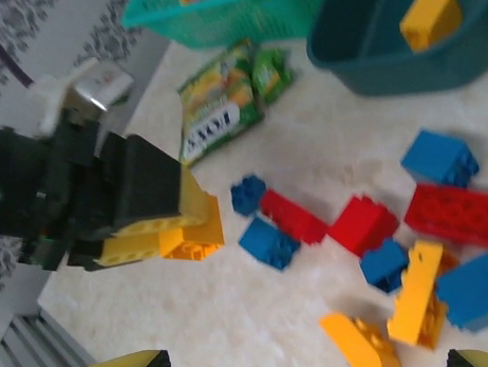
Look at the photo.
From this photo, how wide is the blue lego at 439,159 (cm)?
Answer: 3.5 cm
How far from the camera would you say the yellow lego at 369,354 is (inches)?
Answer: 10.3 in
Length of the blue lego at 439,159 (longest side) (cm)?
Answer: 5.1 cm
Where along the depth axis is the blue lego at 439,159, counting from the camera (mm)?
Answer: 287 mm
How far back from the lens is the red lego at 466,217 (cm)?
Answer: 27.0 cm
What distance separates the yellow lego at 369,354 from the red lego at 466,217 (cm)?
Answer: 10.8 cm
